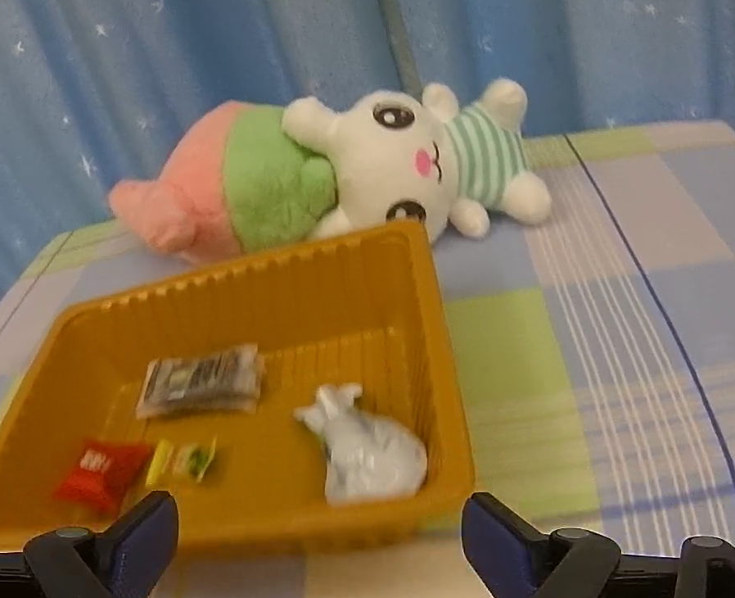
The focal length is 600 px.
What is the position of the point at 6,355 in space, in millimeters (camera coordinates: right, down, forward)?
(-349, 49, 521)

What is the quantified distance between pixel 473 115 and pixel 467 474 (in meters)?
0.316

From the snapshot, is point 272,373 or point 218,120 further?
point 218,120

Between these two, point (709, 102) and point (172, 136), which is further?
point (172, 136)

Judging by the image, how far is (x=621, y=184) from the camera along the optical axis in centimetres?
48.3

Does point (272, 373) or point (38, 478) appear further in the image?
point (272, 373)

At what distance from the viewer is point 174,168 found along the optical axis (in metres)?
0.459

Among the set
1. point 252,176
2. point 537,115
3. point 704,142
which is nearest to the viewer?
point 252,176

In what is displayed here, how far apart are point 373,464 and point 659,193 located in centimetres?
34.4

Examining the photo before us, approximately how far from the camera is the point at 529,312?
0.391 metres

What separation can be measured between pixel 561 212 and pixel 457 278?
112 millimetres

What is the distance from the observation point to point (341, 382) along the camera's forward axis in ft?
1.248

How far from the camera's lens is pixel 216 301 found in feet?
1.328

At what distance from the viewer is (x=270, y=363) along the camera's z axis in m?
0.412

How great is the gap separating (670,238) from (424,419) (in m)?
0.250

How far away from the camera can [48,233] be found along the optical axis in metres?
0.786

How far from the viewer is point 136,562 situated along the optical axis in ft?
0.318

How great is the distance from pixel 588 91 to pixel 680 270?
0.300 m

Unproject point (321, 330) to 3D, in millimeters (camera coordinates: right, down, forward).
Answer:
(-31, 21, 410)

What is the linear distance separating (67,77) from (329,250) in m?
0.477

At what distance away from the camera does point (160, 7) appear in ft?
1.989

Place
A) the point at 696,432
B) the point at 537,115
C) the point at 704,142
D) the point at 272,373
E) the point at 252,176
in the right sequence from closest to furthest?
the point at 696,432, the point at 272,373, the point at 252,176, the point at 704,142, the point at 537,115

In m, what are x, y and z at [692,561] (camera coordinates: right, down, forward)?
(0.050, 0.038, 0.077)
